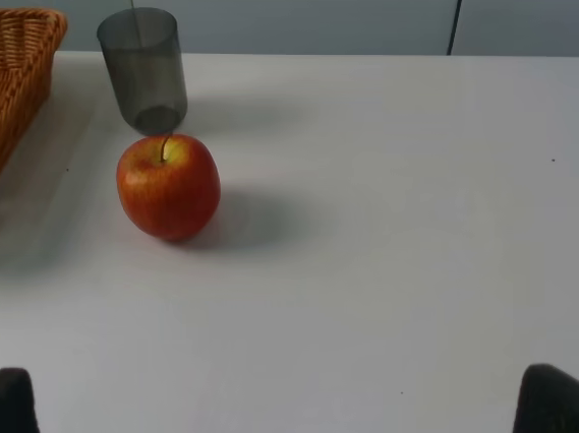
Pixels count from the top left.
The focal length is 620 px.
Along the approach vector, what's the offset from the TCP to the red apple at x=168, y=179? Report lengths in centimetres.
33.1 centimetres.
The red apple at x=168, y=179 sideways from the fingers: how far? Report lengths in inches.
2.2 inches left.
